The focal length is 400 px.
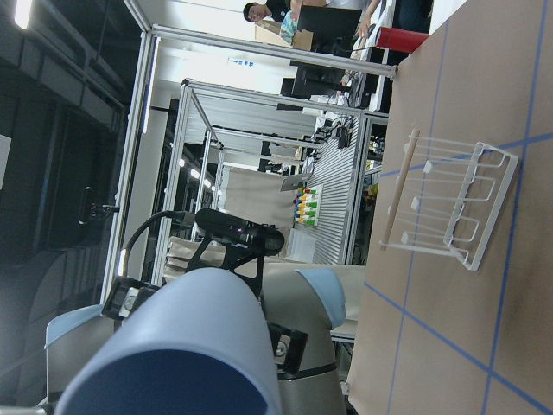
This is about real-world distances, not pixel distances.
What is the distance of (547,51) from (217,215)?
650 mm

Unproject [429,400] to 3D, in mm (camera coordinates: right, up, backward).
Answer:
(343, -436, -891)

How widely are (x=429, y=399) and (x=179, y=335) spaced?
929 mm

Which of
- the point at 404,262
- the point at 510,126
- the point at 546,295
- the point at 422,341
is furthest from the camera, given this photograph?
the point at 404,262

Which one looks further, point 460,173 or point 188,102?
point 188,102

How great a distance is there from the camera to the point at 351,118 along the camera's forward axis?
2258 mm

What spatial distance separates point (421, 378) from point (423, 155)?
0.568m

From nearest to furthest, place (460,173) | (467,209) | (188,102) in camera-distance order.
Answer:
(467,209), (460,173), (188,102)

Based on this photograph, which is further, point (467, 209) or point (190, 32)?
point (190, 32)

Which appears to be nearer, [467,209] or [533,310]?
[533,310]

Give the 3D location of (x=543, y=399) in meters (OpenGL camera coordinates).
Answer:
(0.384, -0.278, -0.568)

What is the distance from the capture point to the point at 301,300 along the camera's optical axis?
1.280ft

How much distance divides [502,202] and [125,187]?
1.187 m

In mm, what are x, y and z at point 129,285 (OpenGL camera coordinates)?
(-100, -54, -269)

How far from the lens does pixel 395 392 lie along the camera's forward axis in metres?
1.082

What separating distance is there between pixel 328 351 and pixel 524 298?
0.426 m

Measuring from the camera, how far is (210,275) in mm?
215

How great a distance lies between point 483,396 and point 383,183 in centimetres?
85.4

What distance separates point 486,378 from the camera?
704 millimetres

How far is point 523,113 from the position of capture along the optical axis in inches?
27.83

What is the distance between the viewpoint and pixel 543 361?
0.578 metres

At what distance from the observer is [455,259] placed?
0.868 meters

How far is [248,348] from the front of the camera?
0.483 feet
